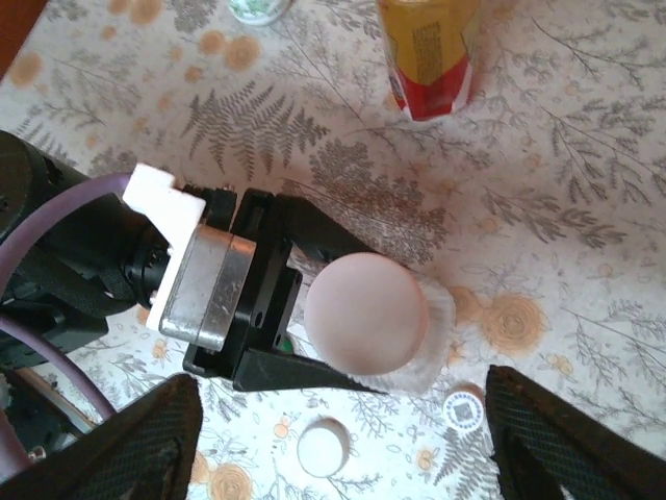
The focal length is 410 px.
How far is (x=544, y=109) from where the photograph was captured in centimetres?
32.9

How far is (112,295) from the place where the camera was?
221mm

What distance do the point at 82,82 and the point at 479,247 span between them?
0.471 meters

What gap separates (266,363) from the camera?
0.627 ft

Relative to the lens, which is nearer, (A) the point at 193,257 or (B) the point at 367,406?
(A) the point at 193,257

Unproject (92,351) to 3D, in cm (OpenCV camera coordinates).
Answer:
(-23.7, 9.5, 39.3)

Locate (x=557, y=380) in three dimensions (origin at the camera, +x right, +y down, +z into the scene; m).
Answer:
(0.161, 0.092, 0.291)

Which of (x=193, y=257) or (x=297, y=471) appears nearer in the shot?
(x=193, y=257)

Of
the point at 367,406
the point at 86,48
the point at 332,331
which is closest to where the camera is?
the point at 332,331

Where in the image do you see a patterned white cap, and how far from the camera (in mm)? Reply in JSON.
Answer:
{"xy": [465, 411], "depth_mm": 86}

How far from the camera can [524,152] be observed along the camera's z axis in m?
0.327

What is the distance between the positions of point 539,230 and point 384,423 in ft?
0.631

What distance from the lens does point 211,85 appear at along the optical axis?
41.6cm

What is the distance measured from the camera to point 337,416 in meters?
0.325

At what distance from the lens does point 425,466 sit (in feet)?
0.992

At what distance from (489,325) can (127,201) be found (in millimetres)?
263

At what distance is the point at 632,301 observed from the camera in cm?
28.9
